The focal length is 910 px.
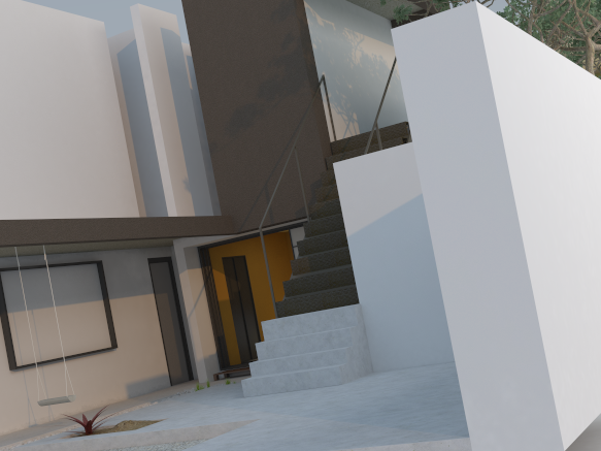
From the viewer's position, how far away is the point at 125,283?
13589 mm

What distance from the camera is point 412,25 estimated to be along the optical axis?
16.2 feet

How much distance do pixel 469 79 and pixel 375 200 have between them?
469 centimetres

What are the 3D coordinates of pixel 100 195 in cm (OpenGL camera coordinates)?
(-296, 44, -1352)

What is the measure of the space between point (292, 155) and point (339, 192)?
2.83m

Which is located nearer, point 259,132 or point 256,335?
point 259,132

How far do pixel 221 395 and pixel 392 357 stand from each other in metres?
2.05

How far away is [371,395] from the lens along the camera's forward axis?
7493 mm

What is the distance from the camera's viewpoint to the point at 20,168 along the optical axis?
40.1 ft

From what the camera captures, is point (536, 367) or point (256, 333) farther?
point (256, 333)

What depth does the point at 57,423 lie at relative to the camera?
1120cm

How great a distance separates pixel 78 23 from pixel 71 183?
261cm

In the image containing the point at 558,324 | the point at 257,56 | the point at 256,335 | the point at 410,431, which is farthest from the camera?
the point at 256,335

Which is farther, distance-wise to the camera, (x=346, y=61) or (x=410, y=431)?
(x=346, y=61)

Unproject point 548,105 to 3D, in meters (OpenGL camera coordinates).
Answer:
(1.58, 0.76, -5.82)

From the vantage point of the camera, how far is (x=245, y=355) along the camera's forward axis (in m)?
14.5

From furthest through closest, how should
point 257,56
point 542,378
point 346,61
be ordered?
1. point 346,61
2. point 257,56
3. point 542,378

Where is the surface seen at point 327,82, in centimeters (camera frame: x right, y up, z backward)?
(37, 198, -1272)

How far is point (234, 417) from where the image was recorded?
7786 mm

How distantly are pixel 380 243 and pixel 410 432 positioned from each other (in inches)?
167

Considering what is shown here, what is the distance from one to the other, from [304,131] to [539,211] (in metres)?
7.37

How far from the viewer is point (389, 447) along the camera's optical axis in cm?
505

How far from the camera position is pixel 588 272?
5.88 meters
